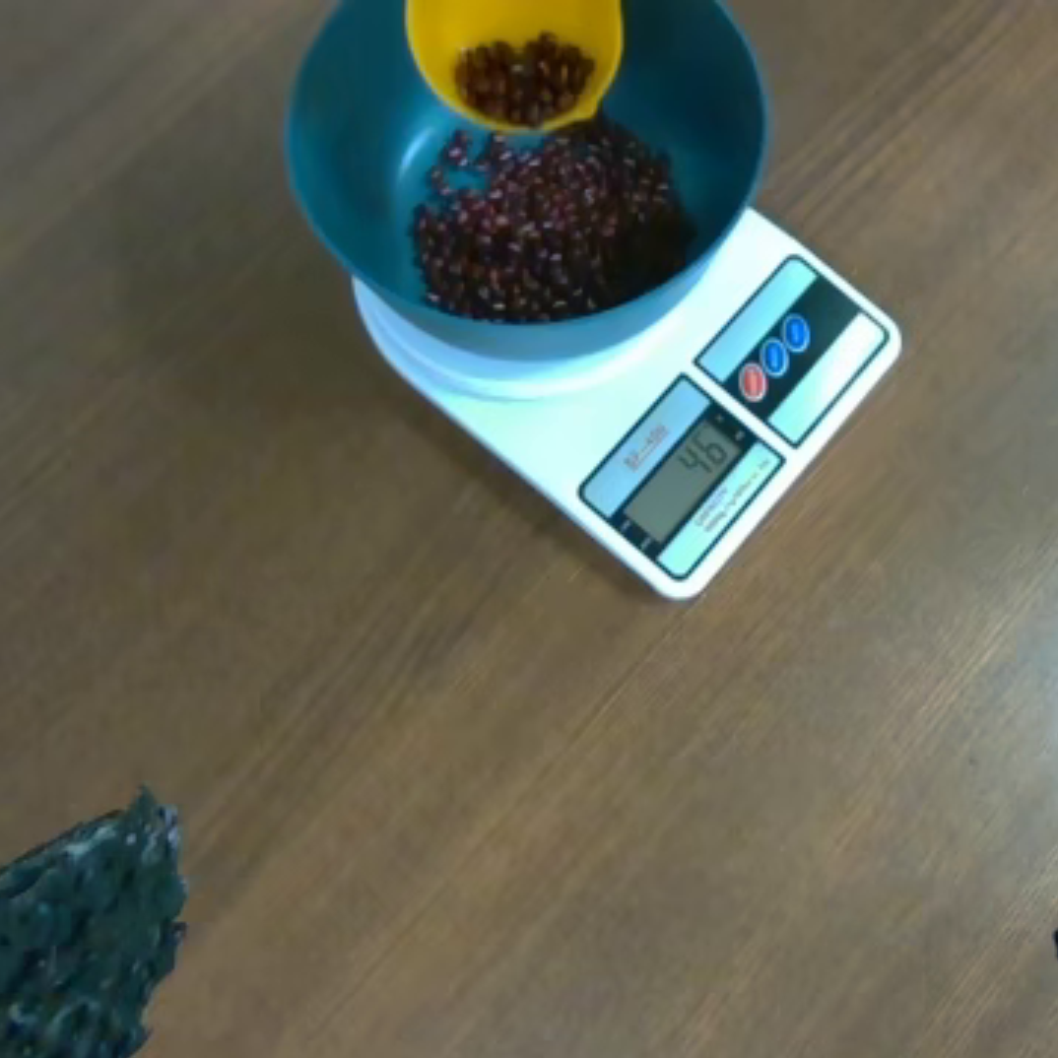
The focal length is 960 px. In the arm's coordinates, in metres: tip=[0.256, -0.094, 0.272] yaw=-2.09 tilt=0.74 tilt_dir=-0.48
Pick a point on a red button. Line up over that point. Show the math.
Red button: at (752, 382)
Spot straight below the gripper: (658, 833)
Error right in the picture ≈ 0.038 m
Error up in the picture ≈ 0.179 m
Picture right, in the arm's axes = (cos(yaw), sin(yaw)) = (cos(-2.09), sin(-2.09)) = (-0.496, -0.868)
Picture up, in the arm's axes = (-sin(yaw), cos(yaw)) = (0.868, -0.496)
Move = error right × picture right + error up × picture up = 0.038 × (-0.496, -0.868) + 0.179 × (0.868, -0.496) = (0.137, -0.122) m
New position = tip + move = (0.256, -0.094) + (0.137, -0.122) = (0.393, -0.216) m
Length of the move = √(0.137² + (-0.122)²) = 0.183 m
Lined up to begin with (within 0.02 m)? 0.183 ≥ 0.02, so no
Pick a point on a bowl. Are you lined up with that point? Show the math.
Bowl: at (364, 134)
Spot straight below the gripper: (658, 833)
Error right in the picture ≈ -0.115 m
Error up in the picture ≈ 0.259 m
Picture right, in the arm's axes = (cos(yaw), sin(yaw)) = (cos(-2.09), sin(-2.09)) = (-0.496, -0.868)
Picture up, in the arm's axes = (-sin(yaw), cos(yaw)) = (0.868, -0.496)
Move = error right × picture right + error up × picture up = -0.115 × (-0.496, -0.868) + 0.259 × (0.868, -0.496) = (0.282, -0.029) m
New position = tip + move = (0.256, -0.094) + (0.282, -0.029) = (0.538, -0.123) m
Length of the move = √(0.282² + (-0.029)²) = 0.283 m
Lined up (within 0.02 m)? 0.283 ≥ 0.02, so no
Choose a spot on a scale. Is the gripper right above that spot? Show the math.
Scale: at (669, 429)
Spot straight below the gripper: (658, 833)
Error right in the picture ≈ 0.003 m
Error up in the picture ≈ 0.157 m
Picture right, in the arm's axes = (cos(yaw), sin(yaw)) = (cos(-2.09), sin(-2.09)) = (-0.496, -0.868)
Picture up, in the arm's axes = (-sin(yaw), cos(yaw)) = (0.868, -0.496)
Move = error right × picture right + error up × picture up = 0.003 × (-0.496, -0.868) + 0.157 × (0.868, -0.496) = (0.135, -0.080) m
New position = tip + move = (0.256, -0.094) + (0.135, -0.080) = (0.391, -0.174) m
Length of the move = √(0.135² + (-0.080)²) = 0.157 m
Lined up (within 0.02 m)? 0.157 ≥ 0.02, so no
